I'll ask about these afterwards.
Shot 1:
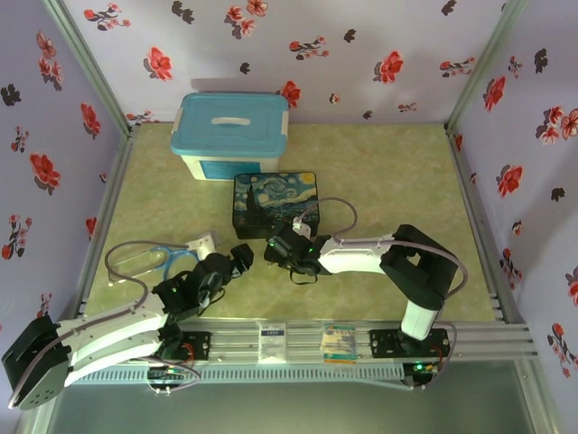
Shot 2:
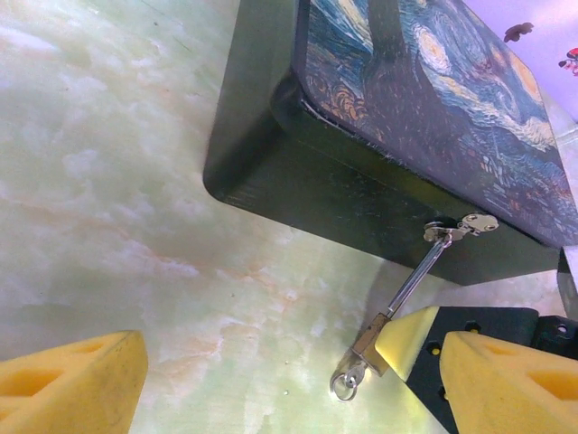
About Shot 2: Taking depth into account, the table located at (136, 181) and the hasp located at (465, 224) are 16.2 cm apart.
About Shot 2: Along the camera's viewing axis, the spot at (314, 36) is 13.3 cm out.
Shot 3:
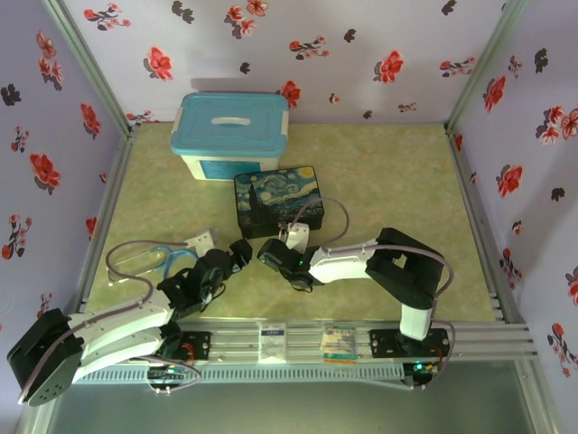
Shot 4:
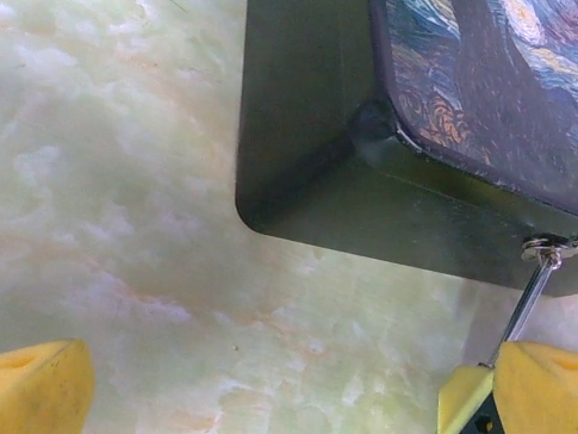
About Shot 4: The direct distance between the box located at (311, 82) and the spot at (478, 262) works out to 12.6 cm.
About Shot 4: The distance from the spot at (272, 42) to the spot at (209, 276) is 9.7 cm.
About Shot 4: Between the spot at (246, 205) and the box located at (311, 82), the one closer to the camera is the box located at (311, 82).
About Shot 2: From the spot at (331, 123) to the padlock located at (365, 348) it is 12.4 cm.
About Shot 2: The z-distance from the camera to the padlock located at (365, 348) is 18.8 cm.
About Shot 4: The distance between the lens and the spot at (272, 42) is 18.9 cm.
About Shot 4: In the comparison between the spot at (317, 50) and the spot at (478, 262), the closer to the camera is the spot at (317, 50).
